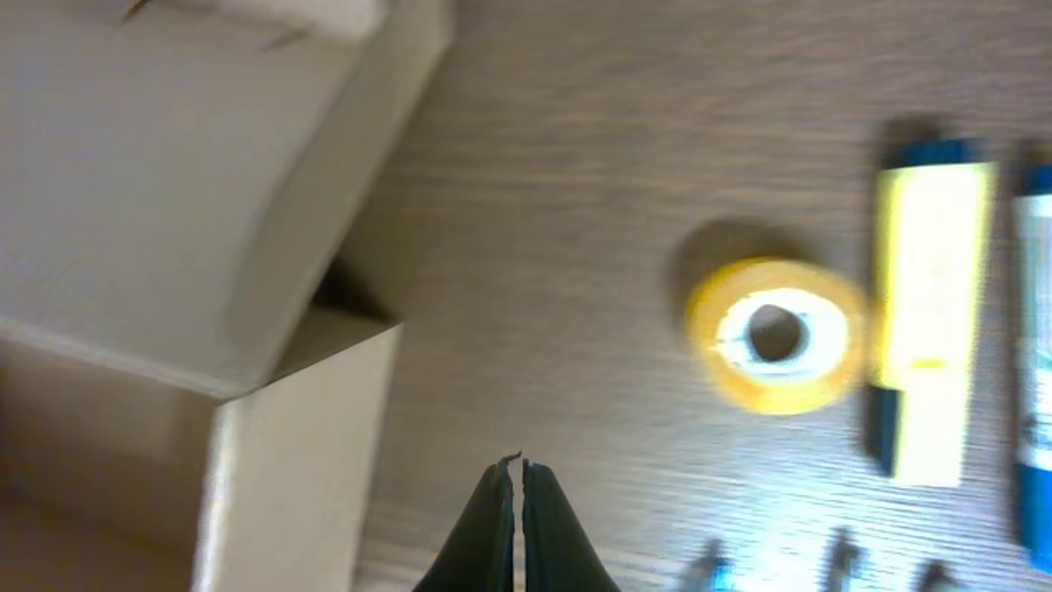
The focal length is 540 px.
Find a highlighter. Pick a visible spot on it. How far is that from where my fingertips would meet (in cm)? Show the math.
Where the fingertips would meet: pixel (519, 490), depth ≈ 9.5 cm
Highlighter: pixel (932, 191), depth ≈ 17.0 cm
Forward = object depth - fingertip depth = 17.0 - 9.5 = 7.5 cm
Right of the fingertips ≈ 13.3 cm
Down from the fingertips ≈ -6.8 cm
Distance = √(forward² + right² + down²) = √(7.5² + 13.3² + (-6.8)²) = 16.7 cm
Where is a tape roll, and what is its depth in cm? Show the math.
Location: (791, 385)
Edges: (689, 336), (863, 336)
Size in the image = 863 - 689 = 174 px
Real size ≈ 5.7 cm
Depth = focal length · real size / size in the image = 540 · 5.7 / 174 = 17.7 cm
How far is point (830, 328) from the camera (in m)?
0.18
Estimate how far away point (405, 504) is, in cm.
23.0
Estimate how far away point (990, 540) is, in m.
0.20
